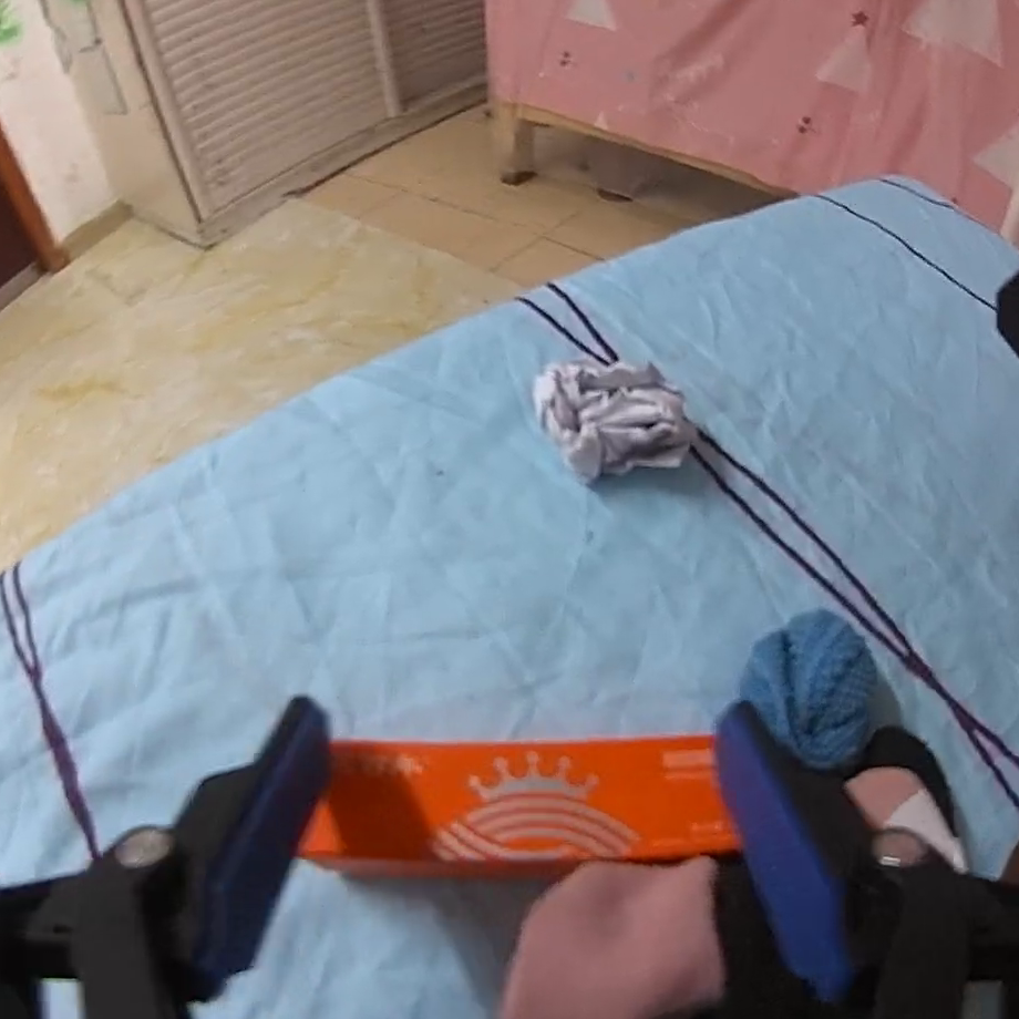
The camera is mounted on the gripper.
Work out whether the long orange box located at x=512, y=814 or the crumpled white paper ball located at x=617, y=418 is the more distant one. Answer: The crumpled white paper ball is farther.
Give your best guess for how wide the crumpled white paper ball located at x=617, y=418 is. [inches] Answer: My estimate is 1.5 in.
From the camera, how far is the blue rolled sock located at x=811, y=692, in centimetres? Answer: The depth is 12.2 cm.
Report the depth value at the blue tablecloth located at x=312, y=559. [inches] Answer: About 6.9 in from the camera.
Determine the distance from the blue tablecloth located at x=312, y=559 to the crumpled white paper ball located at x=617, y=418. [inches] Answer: The distance is about 3.5 in.
